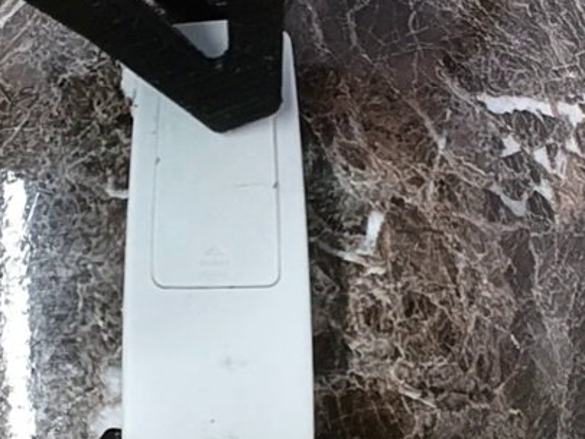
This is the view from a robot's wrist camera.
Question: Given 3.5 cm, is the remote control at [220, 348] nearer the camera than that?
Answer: No

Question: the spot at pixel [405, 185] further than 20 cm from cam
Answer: No

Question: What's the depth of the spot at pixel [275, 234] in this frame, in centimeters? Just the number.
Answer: 9.4

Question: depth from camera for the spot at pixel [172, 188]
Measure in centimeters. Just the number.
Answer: 9.5

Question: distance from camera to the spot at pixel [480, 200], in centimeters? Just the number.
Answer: 12.4

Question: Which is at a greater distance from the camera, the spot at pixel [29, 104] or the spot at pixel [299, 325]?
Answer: spot at pixel [29, 104]

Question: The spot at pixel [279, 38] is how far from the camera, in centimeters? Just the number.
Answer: 8.4

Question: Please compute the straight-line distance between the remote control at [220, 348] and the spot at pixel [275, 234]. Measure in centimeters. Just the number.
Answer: 2.4

